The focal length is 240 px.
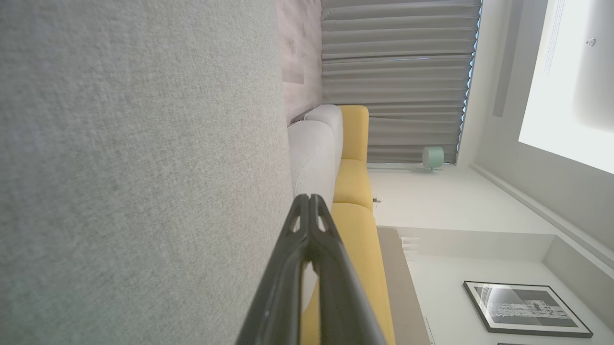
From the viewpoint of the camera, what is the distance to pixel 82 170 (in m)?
0.101

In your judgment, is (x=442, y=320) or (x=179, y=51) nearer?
(x=179, y=51)

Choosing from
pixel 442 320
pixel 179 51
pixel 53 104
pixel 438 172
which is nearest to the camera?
pixel 53 104

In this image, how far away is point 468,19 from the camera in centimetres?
289.1

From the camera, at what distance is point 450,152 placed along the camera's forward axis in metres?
3.517

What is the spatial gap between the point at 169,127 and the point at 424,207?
8.448 feet

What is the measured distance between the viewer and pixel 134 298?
0.415 feet

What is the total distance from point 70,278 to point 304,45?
8.255ft

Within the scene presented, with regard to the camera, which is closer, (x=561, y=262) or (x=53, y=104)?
(x=53, y=104)

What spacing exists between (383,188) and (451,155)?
1.528 metres

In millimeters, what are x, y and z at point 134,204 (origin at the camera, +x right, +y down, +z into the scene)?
(-94, 11, 125)

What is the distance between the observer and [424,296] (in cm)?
166.3

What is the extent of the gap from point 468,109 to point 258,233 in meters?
3.913

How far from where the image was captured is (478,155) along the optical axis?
11.198ft

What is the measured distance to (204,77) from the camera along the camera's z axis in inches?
6.93

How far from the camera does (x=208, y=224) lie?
0.185 metres

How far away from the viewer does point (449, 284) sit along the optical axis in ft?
5.742

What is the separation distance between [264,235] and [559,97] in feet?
10.188

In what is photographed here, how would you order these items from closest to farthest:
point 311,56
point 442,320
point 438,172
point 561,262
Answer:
point 442,320
point 561,262
point 311,56
point 438,172

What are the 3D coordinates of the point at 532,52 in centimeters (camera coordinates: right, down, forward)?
(241.9, -141.6, 237.3)

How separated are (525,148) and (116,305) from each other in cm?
348.2

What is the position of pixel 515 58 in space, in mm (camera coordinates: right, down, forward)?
(2461, -1492, 2644)

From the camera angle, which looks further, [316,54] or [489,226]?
[316,54]
